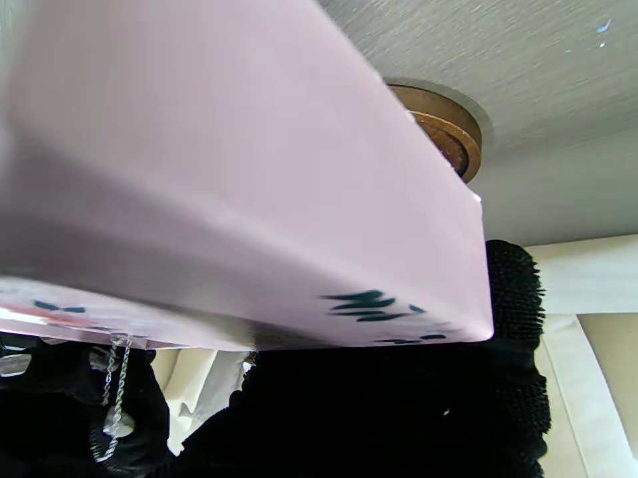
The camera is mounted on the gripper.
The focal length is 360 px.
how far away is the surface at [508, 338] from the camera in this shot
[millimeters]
100 mm
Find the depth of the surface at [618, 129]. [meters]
0.218 m
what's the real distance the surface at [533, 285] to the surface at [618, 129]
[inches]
6.8 in
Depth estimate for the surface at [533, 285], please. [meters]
0.105 m
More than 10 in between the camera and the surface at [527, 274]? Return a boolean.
false
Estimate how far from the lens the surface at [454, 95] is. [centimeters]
20.6 cm
